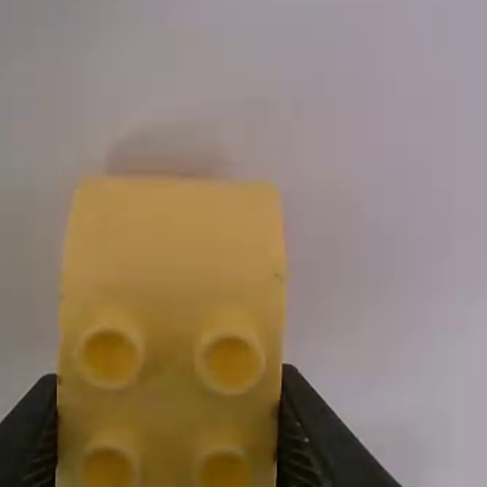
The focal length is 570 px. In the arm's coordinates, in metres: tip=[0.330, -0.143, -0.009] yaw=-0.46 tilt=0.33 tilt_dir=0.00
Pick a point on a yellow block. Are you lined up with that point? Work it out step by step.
Yellow block: at (172, 263)
Spot straight below the gripper: (167, 401)
Offset right in the picture ≈ -0.002 m
Offset up in the picture ≈ 0.028 m
Picture right, in the arm's axes = (cos(yaw), sin(yaw)) = (cos(-0.46), sin(-0.46)) = (0.896, -0.444)
Picture up, in the arm's axes = (-sin(yaw), cos(yaw)) = (0.444, 0.896)
Move = offset right × picture right + offset up × picture up = -0.002 × (0.896, -0.444) + 0.028 × (0.444, 0.896) = (0.011, 0.026) m
New position = tip + move = (0.330, -0.143) + (0.011, 0.026) = (0.341, -0.117) m
Distance to move = √(0.011² + 0.026²) = 0.028 m
Lined up (within 0.02 m)? 0.028 ≥ 0.02, so no
